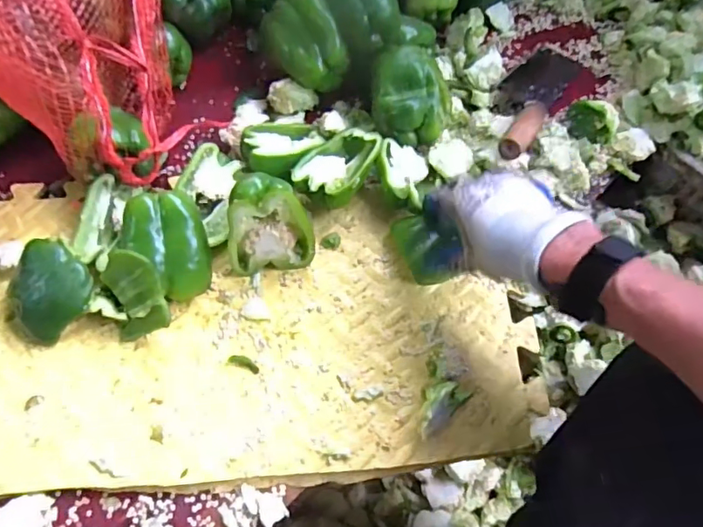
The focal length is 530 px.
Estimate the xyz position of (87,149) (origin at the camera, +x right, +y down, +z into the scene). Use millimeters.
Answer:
(-259, -112, 517)

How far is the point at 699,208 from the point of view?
24.09 inches

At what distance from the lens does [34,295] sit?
471 millimetres

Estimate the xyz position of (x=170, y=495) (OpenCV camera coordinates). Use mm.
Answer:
(-149, 191, 435)

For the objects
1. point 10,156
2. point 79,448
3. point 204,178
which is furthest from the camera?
point 10,156

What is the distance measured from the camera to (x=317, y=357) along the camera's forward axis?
0.478 meters

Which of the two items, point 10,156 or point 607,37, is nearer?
point 10,156

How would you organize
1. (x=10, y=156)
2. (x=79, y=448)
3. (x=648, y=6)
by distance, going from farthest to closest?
(x=648, y=6)
(x=10, y=156)
(x=79, y=448)

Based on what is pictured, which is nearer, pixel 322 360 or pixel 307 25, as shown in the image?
pixel 322 360

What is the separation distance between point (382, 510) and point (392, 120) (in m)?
0.449

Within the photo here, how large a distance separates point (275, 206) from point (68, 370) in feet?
0.783

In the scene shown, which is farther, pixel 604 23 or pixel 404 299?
pixel 604 23

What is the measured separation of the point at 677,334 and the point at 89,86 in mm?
501

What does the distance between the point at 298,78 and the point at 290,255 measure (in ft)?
0.705

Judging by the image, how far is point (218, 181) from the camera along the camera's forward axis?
52.8 cm

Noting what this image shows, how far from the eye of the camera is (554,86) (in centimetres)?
61.4

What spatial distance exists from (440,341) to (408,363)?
36mm

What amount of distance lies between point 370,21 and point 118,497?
19.72 inches

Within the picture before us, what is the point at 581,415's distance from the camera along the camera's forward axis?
392 millimetres

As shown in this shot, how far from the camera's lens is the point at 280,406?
457 mm

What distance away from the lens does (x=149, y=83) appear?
1.767ft

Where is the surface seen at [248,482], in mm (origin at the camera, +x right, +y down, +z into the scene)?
(-85, 180, 433)

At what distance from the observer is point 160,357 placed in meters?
0.481
